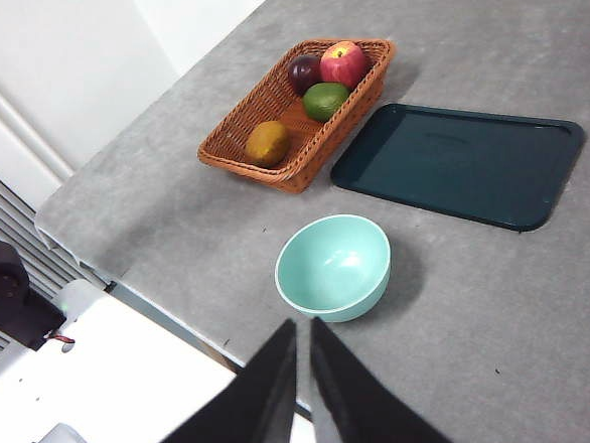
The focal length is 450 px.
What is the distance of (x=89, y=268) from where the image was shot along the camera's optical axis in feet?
2.269

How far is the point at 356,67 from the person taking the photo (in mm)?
652

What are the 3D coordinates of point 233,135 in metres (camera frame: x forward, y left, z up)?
(0.693, 0.094, 0.131)

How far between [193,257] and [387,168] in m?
0.281

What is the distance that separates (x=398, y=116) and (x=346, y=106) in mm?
85

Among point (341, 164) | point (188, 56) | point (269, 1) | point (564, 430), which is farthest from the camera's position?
point (188, 56)

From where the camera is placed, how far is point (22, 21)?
133.2 cm

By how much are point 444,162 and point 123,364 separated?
45.1 cm

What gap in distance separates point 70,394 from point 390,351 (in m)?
0.373

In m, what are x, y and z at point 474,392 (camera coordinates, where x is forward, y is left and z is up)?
(0.378, -0.150, -0.143)

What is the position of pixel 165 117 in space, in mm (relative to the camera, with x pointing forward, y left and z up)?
(899, 254, 205)

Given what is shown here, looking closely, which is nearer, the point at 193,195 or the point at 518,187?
the point at 518,187

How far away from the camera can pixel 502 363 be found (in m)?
0.384

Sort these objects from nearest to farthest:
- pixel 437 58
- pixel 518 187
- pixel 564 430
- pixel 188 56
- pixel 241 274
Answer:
pixel 564 430 < pixel 518 187 < pixel 241 274 < pixel 437 58 < pixel 188 56

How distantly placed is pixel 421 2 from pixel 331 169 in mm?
428

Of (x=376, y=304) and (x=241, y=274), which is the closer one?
(x=376, y=304)

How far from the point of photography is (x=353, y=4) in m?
0.920

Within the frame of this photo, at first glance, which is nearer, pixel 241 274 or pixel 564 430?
pixel 564 430

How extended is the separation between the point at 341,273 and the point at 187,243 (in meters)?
0.243

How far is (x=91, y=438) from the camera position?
48.4cm

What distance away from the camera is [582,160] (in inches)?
19.17

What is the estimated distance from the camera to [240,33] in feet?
3.372

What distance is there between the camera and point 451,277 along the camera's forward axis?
17.90 inches
